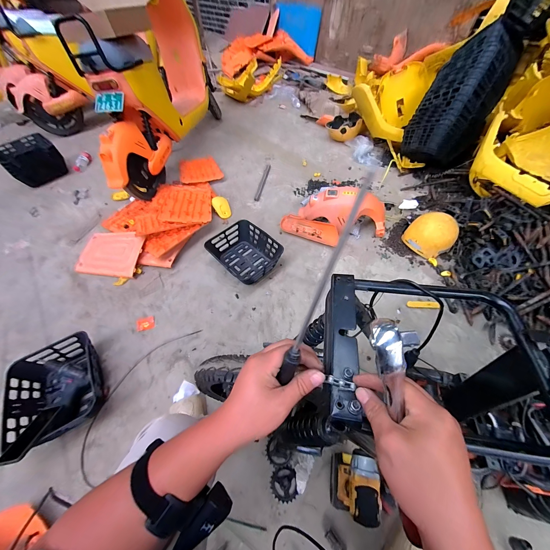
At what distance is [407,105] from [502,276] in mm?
1227

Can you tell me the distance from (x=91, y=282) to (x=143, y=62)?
117.2cm

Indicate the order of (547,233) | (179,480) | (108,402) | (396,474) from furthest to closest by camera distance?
(547,233) > (108,402) > (179,480) > (396,474)

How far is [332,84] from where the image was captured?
2.094m

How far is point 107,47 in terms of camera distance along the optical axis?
43.33 inches

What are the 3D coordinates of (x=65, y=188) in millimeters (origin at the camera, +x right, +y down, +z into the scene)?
(-1636, -676, 1856)

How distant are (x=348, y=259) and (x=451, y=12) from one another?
2.050m

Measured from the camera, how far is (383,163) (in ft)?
5.053

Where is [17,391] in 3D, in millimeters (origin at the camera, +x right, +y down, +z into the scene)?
(-866, 392, 801)

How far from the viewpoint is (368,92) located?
1445 mm

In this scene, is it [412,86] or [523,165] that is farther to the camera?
[412,86]

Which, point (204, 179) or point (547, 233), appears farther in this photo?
point (204, 179)

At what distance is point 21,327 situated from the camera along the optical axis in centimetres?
103.7

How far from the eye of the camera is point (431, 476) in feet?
0.606

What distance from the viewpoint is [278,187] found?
59.27 inches

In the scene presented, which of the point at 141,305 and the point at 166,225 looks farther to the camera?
the point at 166,225

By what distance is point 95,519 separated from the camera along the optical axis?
25.2 centimetres

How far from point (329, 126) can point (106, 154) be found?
56.83 inches

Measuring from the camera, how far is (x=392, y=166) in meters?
1.495

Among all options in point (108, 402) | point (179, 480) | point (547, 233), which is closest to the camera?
point (179, 480)

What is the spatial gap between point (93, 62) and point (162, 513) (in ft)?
5.860

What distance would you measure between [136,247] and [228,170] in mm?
840

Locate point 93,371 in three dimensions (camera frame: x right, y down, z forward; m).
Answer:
(-0.630, 0.335, 0.823)
